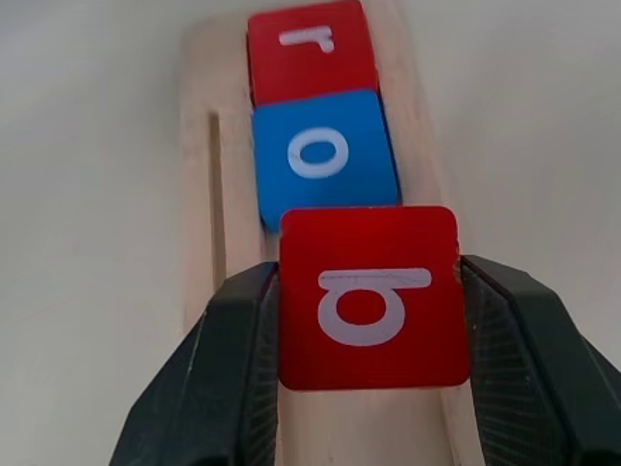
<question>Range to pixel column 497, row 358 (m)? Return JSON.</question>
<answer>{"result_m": 0.075}</answer>
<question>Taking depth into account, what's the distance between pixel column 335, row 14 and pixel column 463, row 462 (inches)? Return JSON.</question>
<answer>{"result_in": 4.2}</answer>
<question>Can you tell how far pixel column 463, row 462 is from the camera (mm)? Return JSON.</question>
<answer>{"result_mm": 101}</answer>
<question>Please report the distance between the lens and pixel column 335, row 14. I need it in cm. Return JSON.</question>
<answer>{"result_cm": 13.8}</answer>
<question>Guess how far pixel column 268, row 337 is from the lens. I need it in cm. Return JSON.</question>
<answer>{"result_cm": 8.1}</answer>
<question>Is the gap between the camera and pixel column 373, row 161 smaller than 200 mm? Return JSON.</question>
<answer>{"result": true}</answer>
